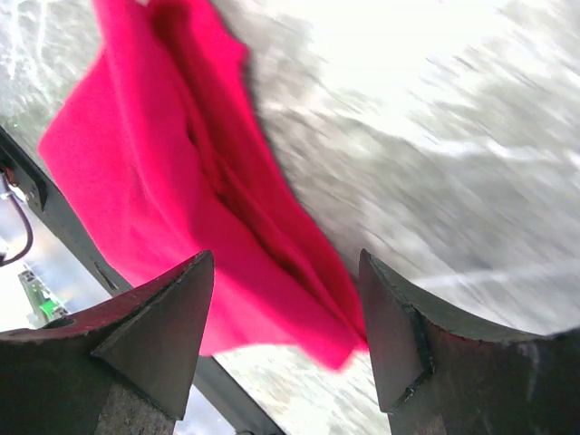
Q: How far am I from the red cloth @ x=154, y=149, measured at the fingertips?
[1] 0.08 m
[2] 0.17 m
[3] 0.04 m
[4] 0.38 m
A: 1
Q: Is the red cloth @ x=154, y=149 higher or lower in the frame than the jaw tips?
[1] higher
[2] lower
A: 1
